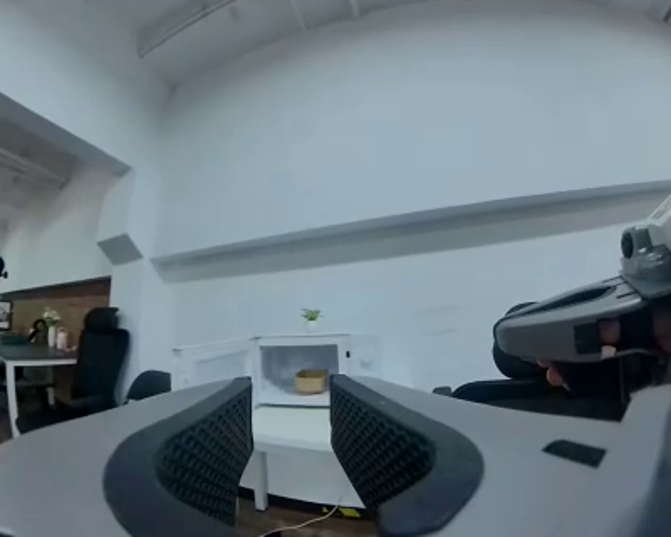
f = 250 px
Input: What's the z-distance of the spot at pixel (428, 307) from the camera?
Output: Measured from the camera, the spot at pixel (428, 307) is 1.155 m away.
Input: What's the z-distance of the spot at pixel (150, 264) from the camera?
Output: Measured from the camera, the spot at pixel (150, 264) is 1.425 m away.
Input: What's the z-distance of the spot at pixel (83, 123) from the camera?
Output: Measured from the camera, the spot at pixel (83, 123) is 0.964 m away.
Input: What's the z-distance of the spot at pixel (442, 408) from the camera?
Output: Measured from the camera, the spot at pixel (442, 408) is 0.076 m away.
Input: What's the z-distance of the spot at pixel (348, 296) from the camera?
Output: Measured from the camera, the spot at pixel (348, 296) is 1.248 m away.
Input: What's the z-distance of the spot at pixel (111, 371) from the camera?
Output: Measured from the camera, the spot at pixel (111, 371) is 1.160 m away.
